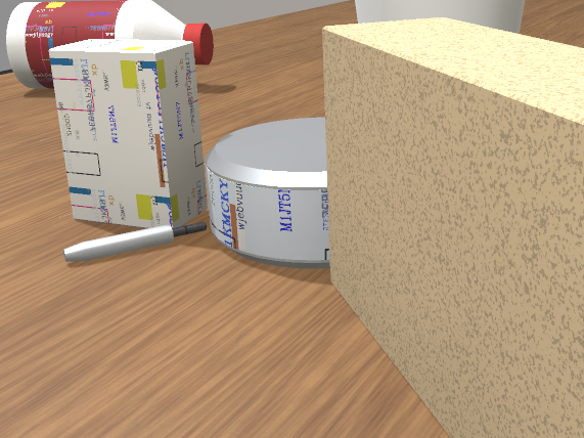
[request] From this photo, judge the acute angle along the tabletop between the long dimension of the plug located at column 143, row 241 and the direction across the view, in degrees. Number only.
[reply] 26
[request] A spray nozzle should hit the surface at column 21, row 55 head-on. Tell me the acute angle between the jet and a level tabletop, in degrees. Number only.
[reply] 4
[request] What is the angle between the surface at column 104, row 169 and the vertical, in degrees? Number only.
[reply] 0
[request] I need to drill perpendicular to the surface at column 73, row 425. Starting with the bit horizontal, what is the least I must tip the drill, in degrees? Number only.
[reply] 90
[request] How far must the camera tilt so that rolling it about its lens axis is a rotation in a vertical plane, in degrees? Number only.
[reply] 21
